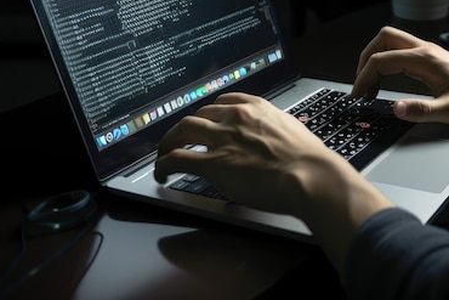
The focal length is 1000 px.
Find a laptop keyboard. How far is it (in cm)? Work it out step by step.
Location: (330, 128)
Opposite edges: (170, 186), (391, 106)
Span in pixels = sqrt((391 - 170)^2 + (186 - 106)^2) = 235 px
Real span: about 19.7 cm
Depth = focal length * real span / span in pixels = 1000 * 19.7 / 235 = 83.8 cm
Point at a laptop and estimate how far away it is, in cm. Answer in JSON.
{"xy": [192, 40], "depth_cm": 83.4}
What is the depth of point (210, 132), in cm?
73.0
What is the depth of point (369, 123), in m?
0.84
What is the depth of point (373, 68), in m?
0.87
